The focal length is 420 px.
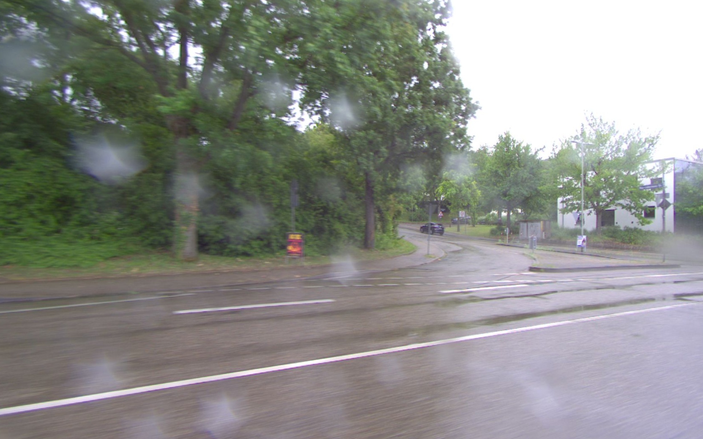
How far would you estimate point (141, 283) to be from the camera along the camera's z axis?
36.2 ft

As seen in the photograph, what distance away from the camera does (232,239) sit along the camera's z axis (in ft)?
57.1

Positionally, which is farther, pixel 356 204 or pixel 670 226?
pixel 670 226

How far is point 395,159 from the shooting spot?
73.4 ft

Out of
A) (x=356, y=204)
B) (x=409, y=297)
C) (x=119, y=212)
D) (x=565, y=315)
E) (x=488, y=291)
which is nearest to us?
(x=565, y=315)

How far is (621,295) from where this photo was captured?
933 cm

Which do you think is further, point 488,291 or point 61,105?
point 61,105

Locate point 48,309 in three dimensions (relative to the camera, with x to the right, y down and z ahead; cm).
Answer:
(-912, 263, 1276)

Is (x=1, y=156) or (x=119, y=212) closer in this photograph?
(x=1, y=156)

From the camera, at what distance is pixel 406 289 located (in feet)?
32.0

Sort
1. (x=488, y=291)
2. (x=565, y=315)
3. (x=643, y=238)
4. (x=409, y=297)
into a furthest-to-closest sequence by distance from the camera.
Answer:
(x=643, y=238)
(x=488, y=291)
(x=409, y=297)
(x=565, y=315)

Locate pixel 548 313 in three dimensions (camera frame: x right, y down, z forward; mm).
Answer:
(3415, 1568, 7087)

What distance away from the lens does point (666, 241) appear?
40.7m

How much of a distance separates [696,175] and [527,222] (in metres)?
16.6

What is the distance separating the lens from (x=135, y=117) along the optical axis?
20.0 metres

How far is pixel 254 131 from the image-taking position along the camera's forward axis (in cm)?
1630

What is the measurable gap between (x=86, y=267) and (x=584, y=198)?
4703 centimetres

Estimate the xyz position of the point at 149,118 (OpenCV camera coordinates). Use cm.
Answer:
(-951, -454, 1995)

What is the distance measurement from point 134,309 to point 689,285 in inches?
720

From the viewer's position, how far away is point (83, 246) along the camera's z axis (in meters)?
13.9

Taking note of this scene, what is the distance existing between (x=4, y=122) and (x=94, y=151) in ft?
9.20

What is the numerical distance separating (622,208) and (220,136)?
51519 mm

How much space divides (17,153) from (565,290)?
659 inches
